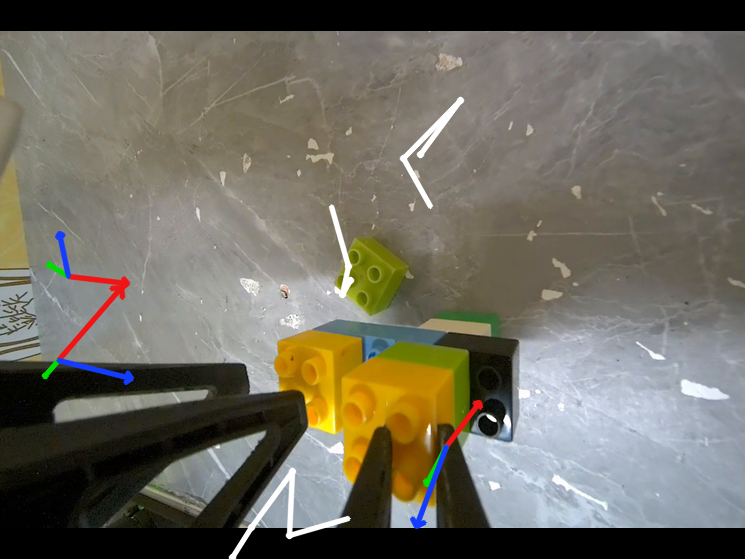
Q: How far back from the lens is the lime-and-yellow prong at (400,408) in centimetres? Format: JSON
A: {"answer_cm": 8.3}
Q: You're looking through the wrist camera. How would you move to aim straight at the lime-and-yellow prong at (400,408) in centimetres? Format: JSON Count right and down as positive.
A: {"right_cm": -0.3, "down_cm": -1.8}
